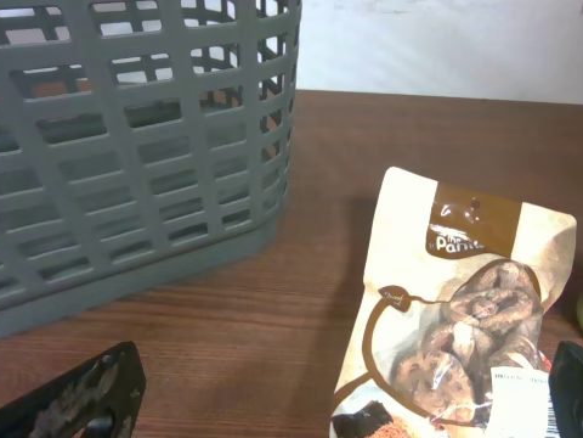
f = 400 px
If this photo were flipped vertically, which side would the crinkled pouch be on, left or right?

right

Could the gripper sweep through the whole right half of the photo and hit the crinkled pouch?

yes

